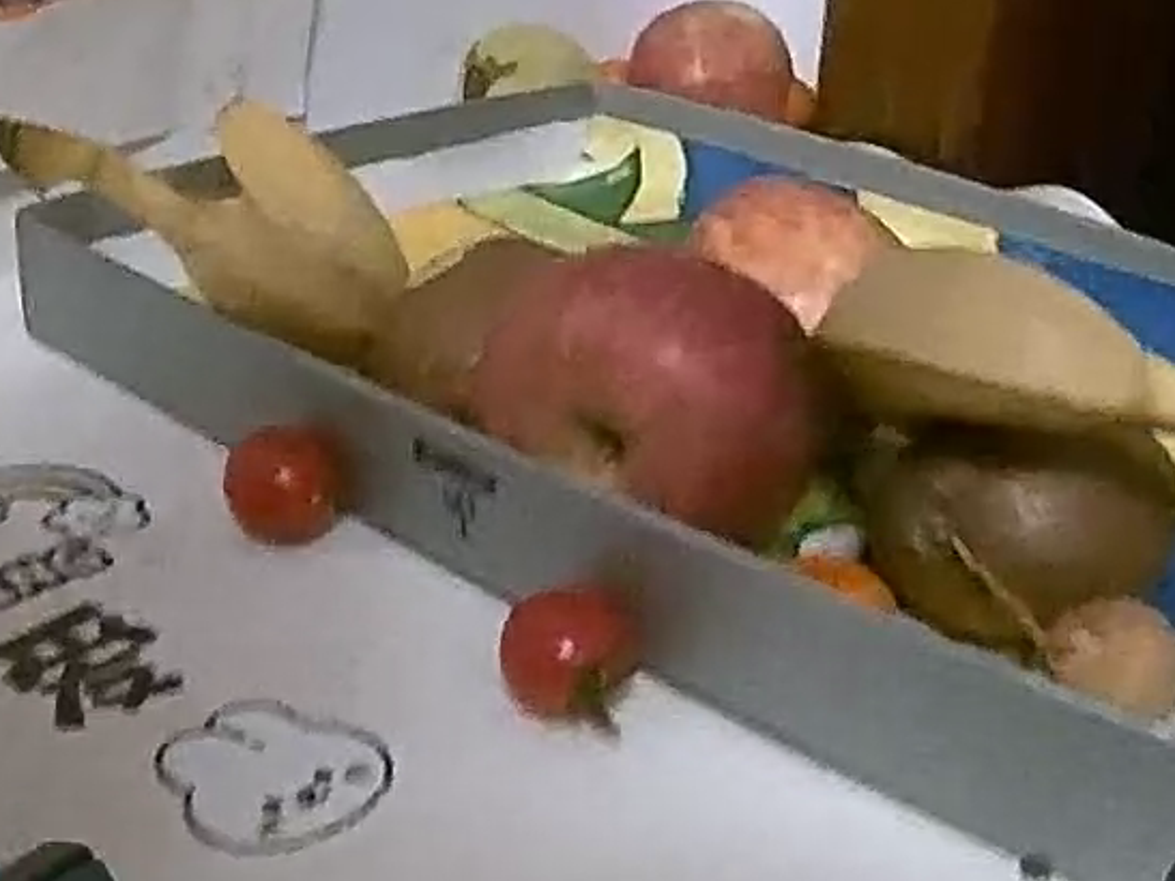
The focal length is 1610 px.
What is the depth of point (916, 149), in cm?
66.3
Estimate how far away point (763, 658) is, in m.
0.28
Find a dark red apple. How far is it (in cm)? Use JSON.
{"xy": [709, 52], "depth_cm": 61.6}
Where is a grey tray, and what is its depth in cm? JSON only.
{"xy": [924, 720], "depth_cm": 26.4}
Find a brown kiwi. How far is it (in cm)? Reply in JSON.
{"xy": [997, 527], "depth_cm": 29.5}
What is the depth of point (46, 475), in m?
0.36
